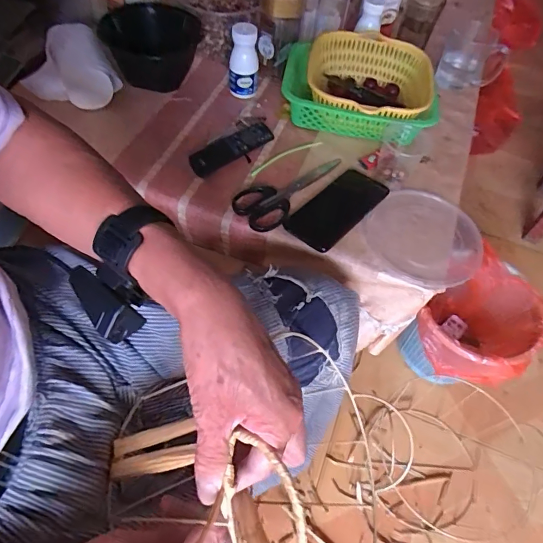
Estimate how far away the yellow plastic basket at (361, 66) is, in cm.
70.9
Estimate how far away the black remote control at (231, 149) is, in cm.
65.6
